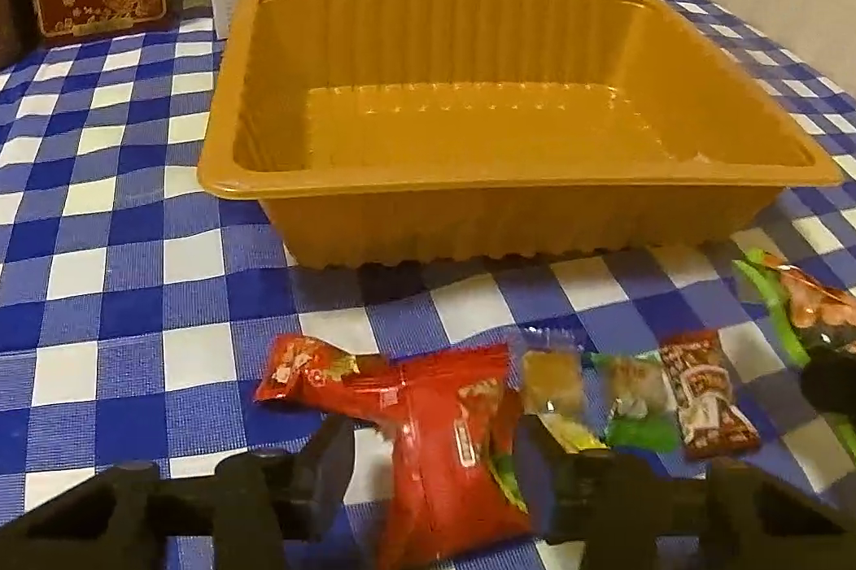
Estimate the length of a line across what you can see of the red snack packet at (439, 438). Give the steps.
Physical size ≈ 6.1 cm
Edges: (430, 355), (454, 555)
Apparent size = √((454 - 430)² + (555 - 355)²) = 201 px
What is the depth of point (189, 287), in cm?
24.1
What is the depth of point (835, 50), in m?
0.475
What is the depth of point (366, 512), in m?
0.181
